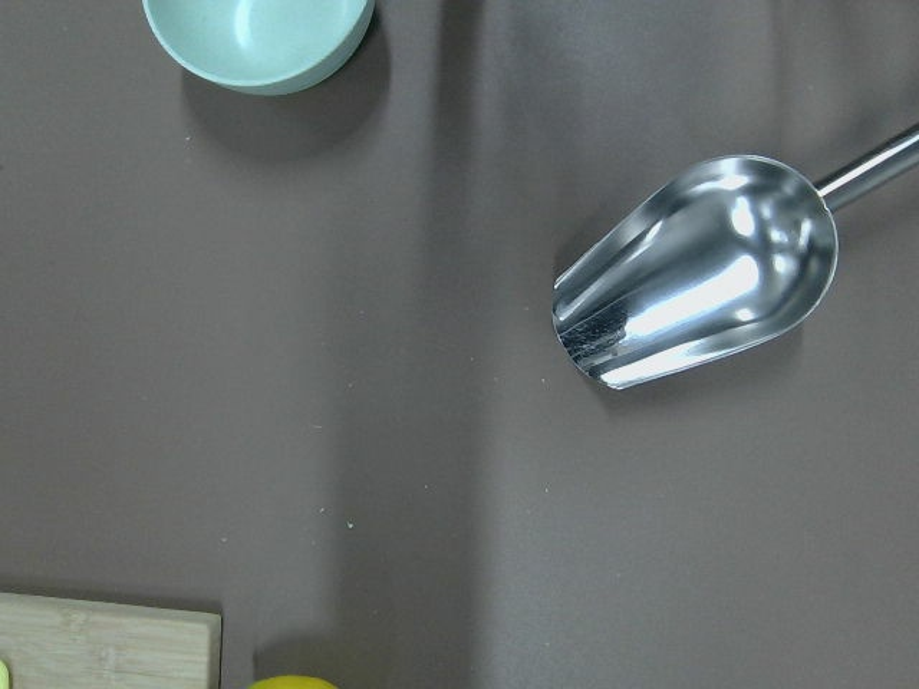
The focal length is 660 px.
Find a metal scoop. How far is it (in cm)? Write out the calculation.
Position in the image: (722, 261)
Endpoints: (715, 160), (772, 336)
Span in pixels = √((772 − 715)² + (336 − 160)²) = 185 px
True span ≈ 9.7 cm
Distance = focal length × true span / span in pixels = 660 × 9.7 / 185 = 34.6 cm
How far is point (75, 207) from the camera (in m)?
0.429
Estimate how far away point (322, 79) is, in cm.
38.7
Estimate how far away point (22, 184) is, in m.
0.434
